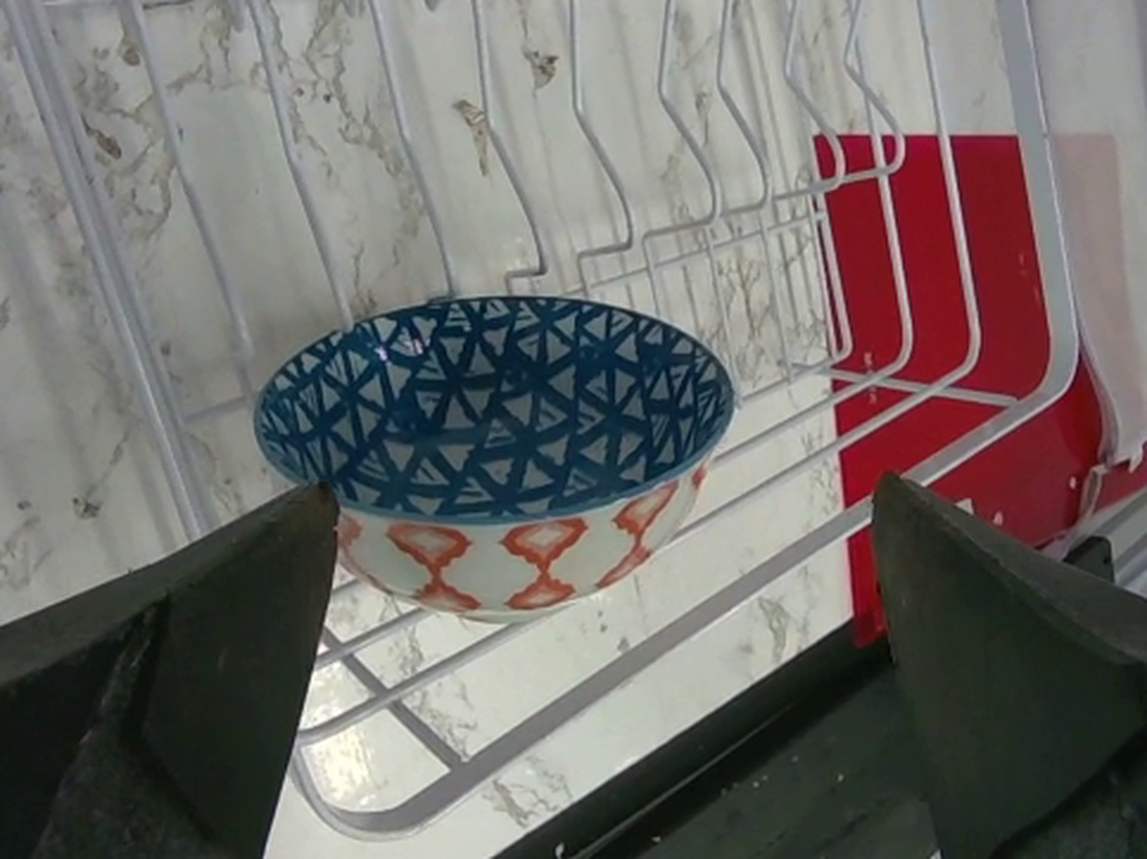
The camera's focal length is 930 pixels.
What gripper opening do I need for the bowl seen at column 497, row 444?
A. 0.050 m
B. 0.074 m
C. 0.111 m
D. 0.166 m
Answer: C.
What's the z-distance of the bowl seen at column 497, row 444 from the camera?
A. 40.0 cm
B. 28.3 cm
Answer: B.
